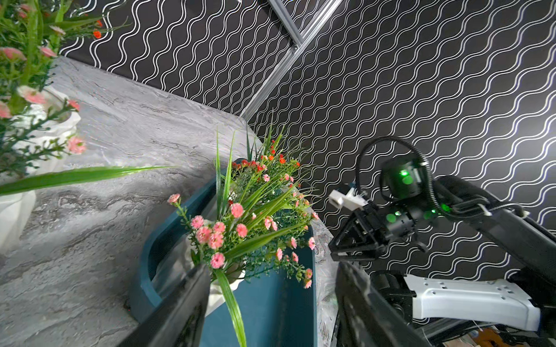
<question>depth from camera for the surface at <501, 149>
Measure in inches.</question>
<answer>21 in</answer>
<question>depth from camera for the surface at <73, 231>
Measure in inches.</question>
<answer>9 in</answer>
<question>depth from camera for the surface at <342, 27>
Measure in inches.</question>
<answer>30 in</answer>
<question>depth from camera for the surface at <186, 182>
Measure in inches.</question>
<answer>15 in</answer>
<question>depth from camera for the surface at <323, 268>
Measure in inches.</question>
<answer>22 in</answer>
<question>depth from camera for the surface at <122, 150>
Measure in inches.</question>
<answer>13 in</answer>
